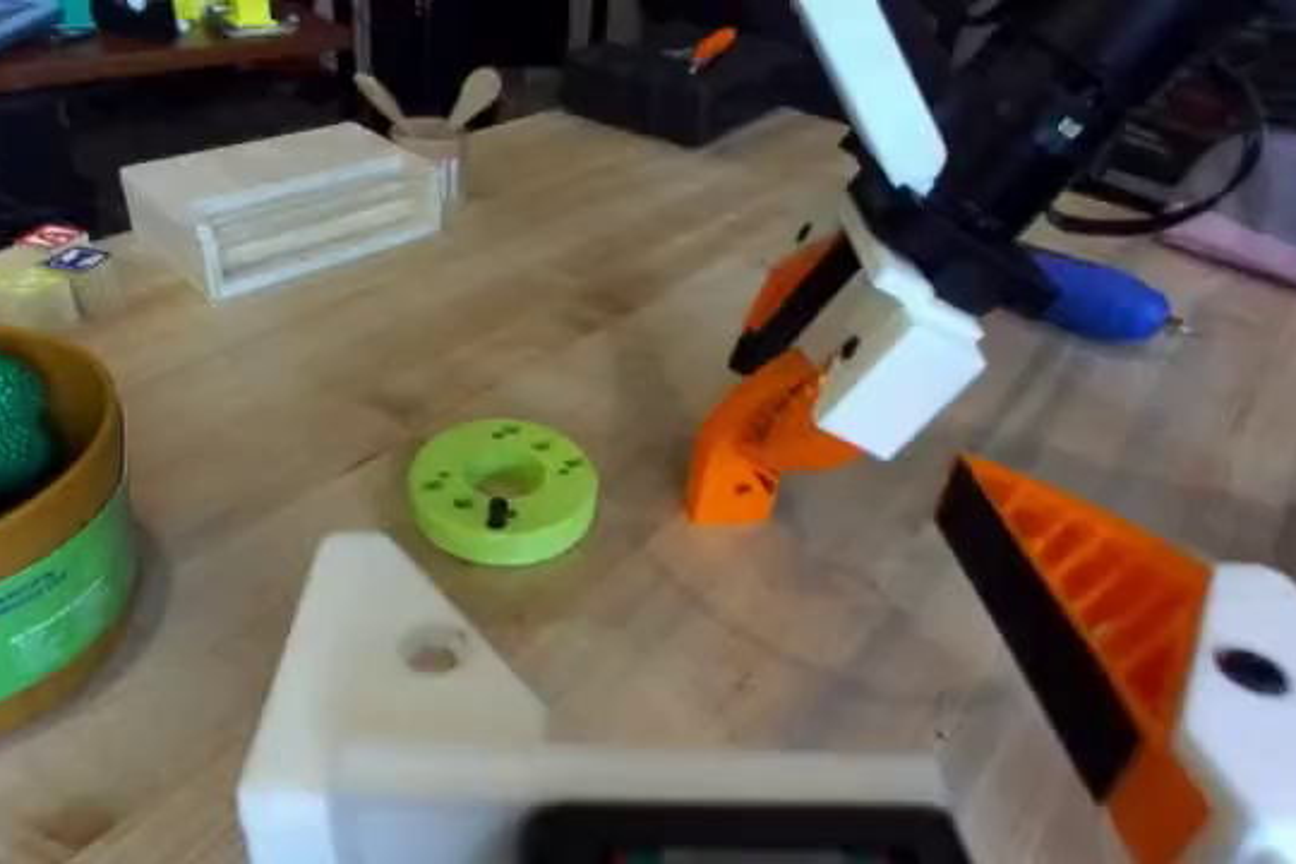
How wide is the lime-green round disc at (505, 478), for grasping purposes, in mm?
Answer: About 86 mm.
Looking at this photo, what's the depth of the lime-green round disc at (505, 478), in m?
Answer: About 0.429 m.
